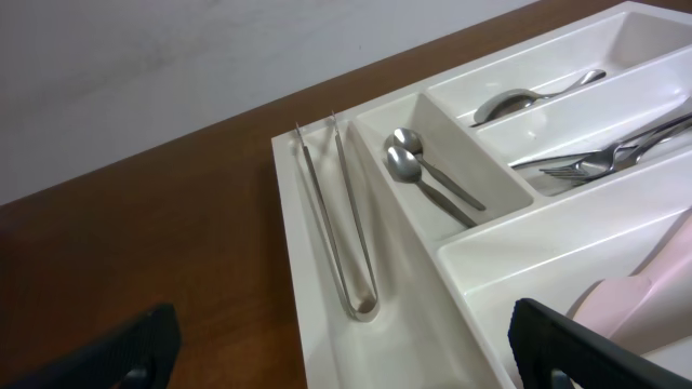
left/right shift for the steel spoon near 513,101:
Right 182 millimetres.
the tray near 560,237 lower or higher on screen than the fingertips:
Higher.
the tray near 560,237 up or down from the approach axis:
Down.
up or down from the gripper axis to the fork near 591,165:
Down.
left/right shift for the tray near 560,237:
Right 150 millimetres.
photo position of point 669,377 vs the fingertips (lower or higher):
Lower.
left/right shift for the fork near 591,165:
Right 211 millimetres.
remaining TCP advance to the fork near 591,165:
210 millimetres.
